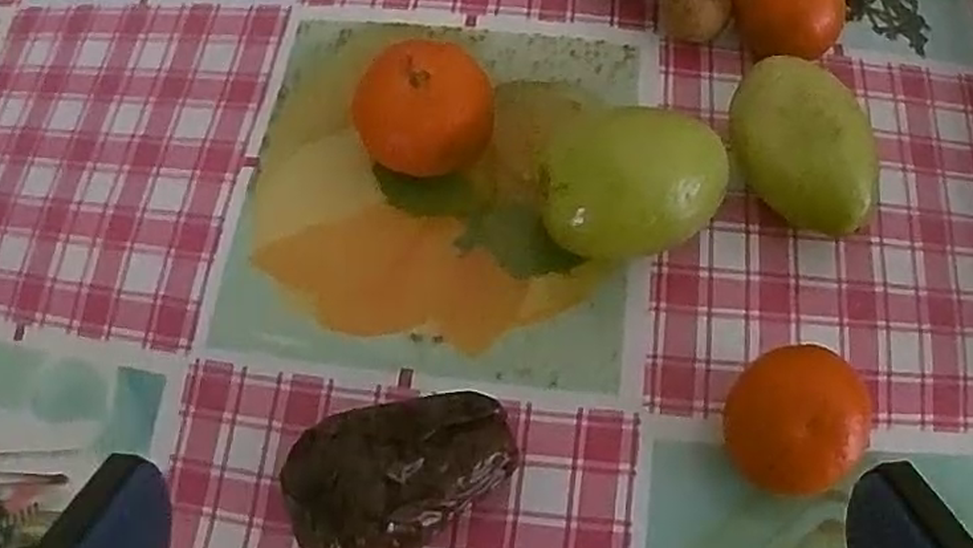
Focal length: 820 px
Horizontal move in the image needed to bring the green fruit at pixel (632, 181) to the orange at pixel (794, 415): right.
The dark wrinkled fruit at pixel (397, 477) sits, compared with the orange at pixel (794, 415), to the left in the photo.
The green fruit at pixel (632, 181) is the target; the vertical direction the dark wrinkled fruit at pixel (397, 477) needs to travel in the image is up.
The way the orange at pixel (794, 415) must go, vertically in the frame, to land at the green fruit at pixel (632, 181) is up.
